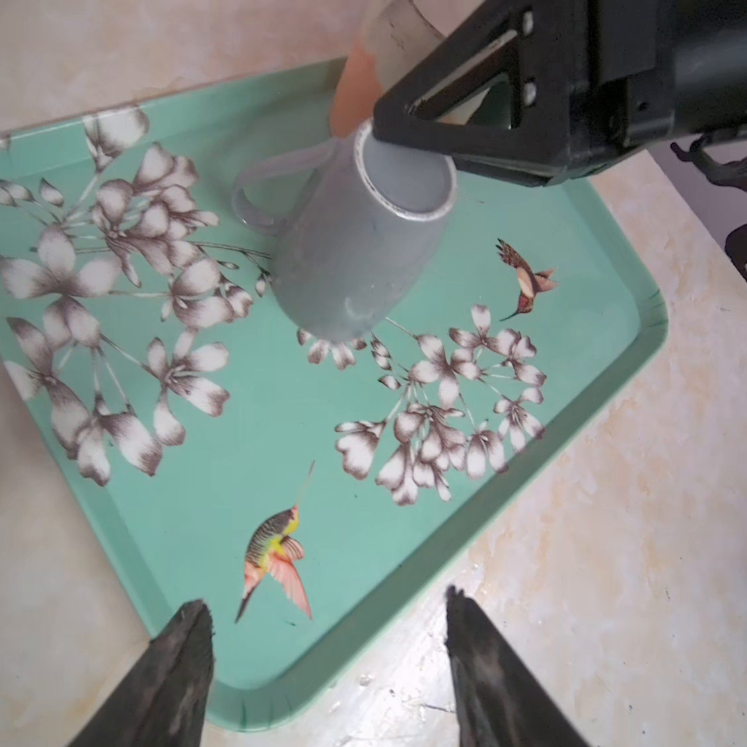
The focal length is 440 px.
### If you push the green flowered tray located at x=187, y=403 toward the centre of the photo, on which side of it are you, right or left?
left

### To tow the green flowered tray located at x=187, y=403 further from the centre of the photo, which side of it should the rope be tied to, left or right?
left

